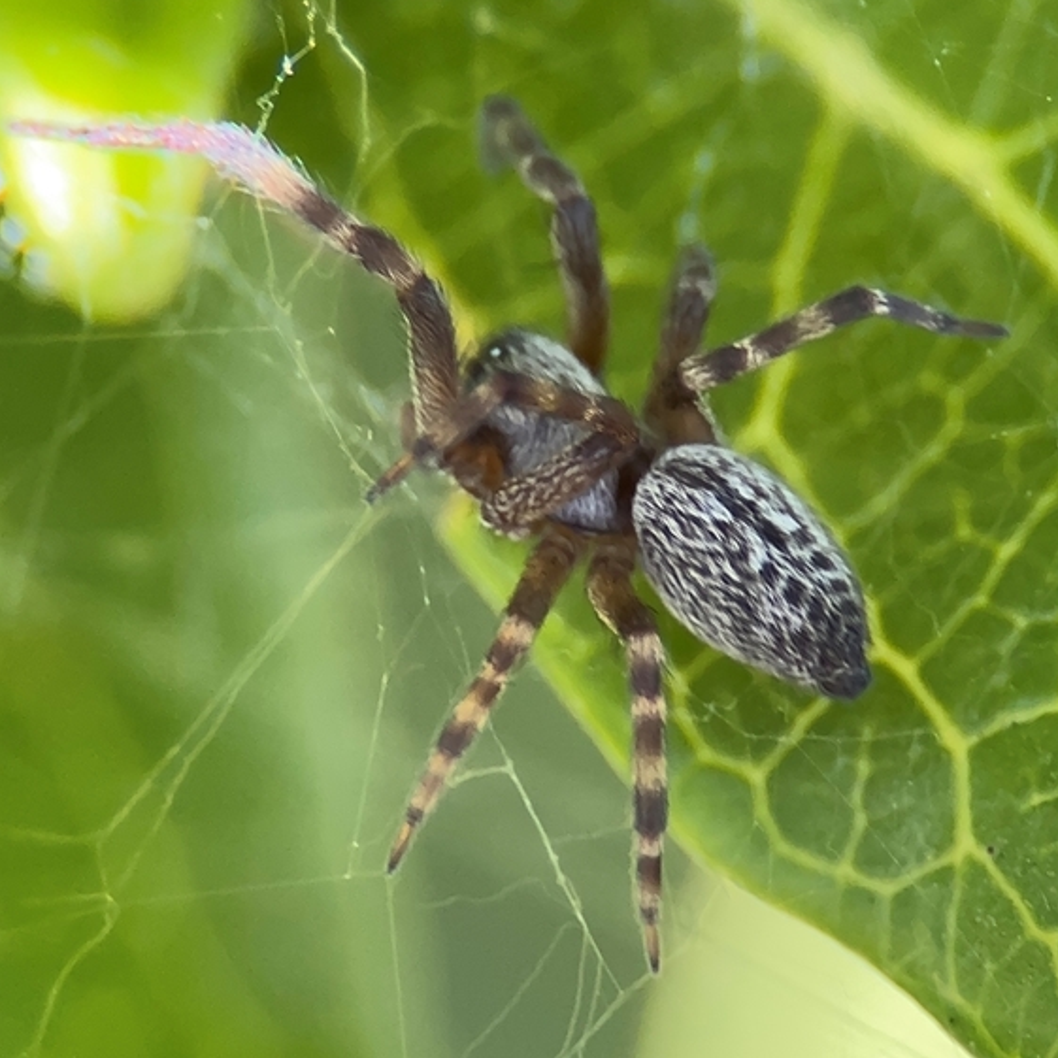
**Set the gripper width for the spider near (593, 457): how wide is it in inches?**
0.4 inches

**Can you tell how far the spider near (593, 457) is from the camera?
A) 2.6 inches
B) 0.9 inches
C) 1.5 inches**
B)

